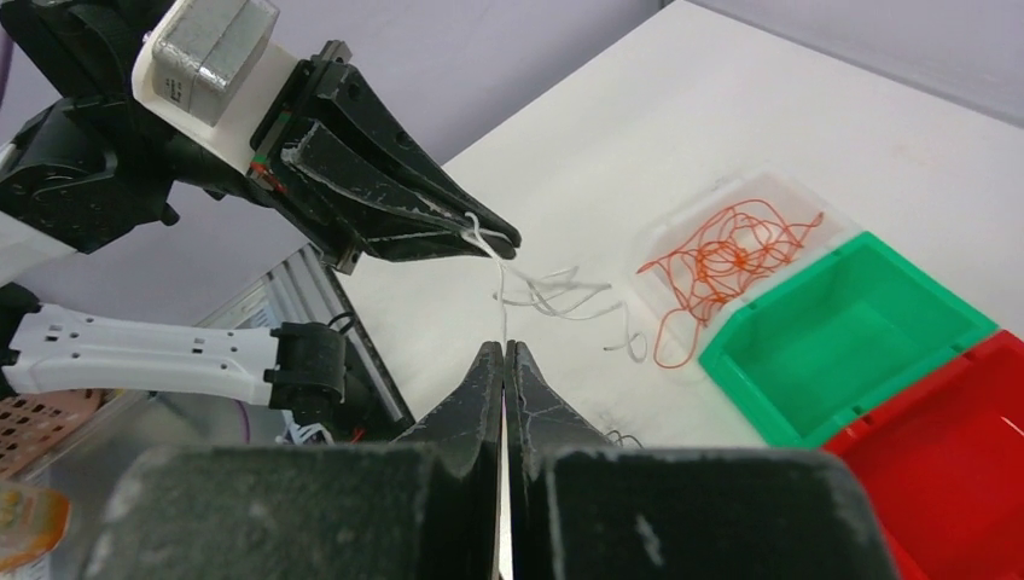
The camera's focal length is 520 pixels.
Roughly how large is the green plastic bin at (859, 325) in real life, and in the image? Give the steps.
Real size ≈ 18.2 cm
Opposite edges: (737, 404), (931, 279)
Size in pixels = √((931 − 737)² + (404 − 279)²) = 231 px
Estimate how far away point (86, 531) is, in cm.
64.8
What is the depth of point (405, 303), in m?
0.68
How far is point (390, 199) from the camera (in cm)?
24.5
